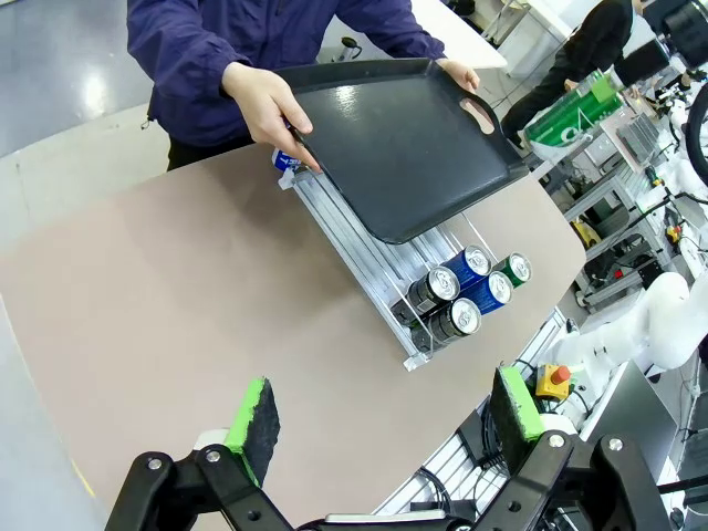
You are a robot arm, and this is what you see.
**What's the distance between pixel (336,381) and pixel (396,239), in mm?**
227

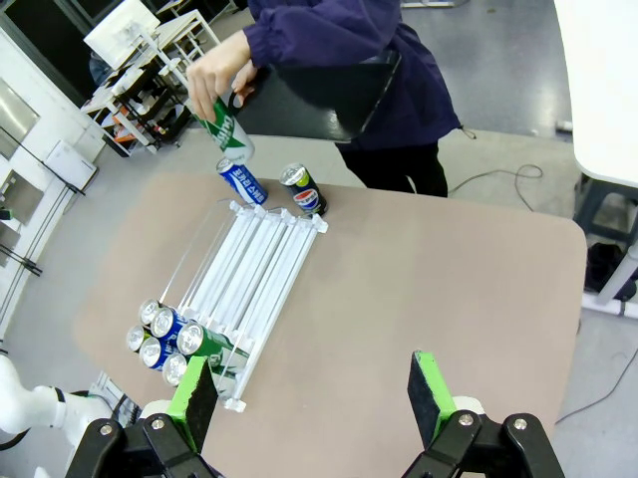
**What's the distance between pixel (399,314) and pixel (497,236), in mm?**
207

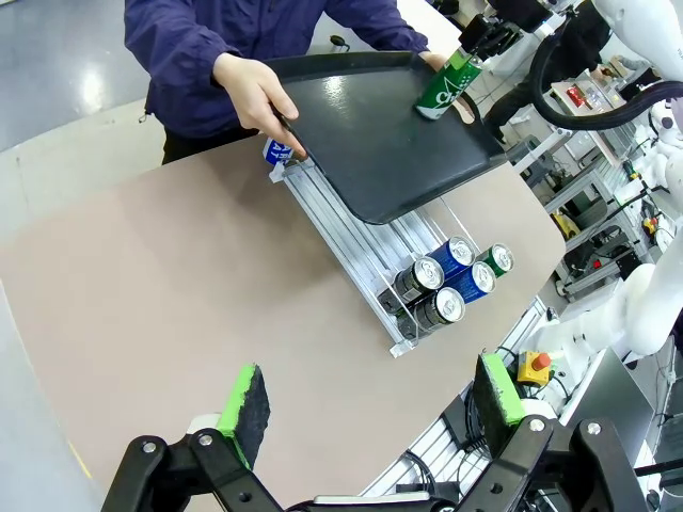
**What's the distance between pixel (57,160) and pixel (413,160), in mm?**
1609

